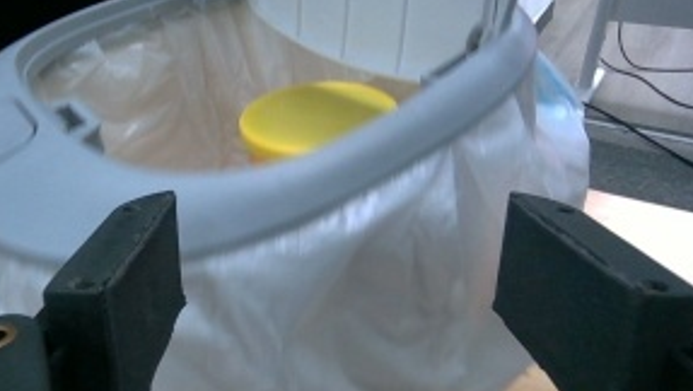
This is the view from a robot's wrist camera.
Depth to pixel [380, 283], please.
14.7 centimetres

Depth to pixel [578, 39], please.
214.4 centimetres

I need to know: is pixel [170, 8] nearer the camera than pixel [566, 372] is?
Nope

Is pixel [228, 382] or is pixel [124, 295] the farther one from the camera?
Pixel [228, 382]

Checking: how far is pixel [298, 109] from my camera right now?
23.7 centimetres

